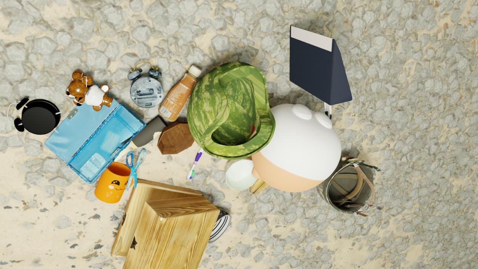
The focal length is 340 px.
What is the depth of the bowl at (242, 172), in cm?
114.1
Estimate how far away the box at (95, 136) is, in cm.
93.5
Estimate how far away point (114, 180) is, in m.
0.98
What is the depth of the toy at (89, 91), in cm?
88.3
